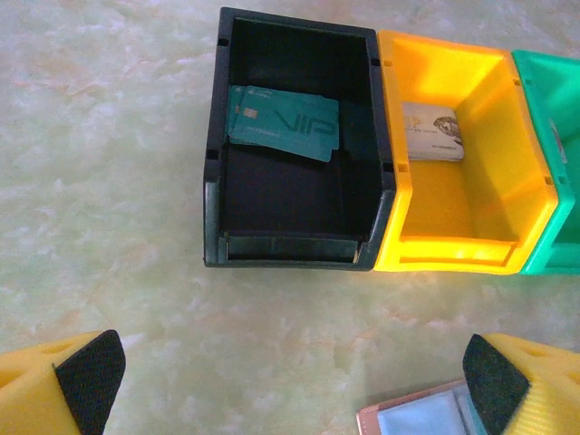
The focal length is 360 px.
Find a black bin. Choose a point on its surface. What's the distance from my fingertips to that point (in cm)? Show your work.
Where the fingertips would meet: at (294, 328), depth: about 9.5 cm
Black bin: at (281, 208), depth: about 28.9 cm
Ahead = object depth - fingertip depth = 28.9 - 9.5 = 19.4 cm
Right of the fingertips: about -0.8 cm
Down from the fingertips: about -3.7 cm
Straight-line distance = sqrt(ahead^2 + right^2 + down^2) = sqrt(19.4^2 + (-0.8)^2 + (-3.7)^2) = 19.8 cm
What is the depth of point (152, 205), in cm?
27.6
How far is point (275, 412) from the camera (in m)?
0.240
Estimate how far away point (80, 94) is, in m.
0.299
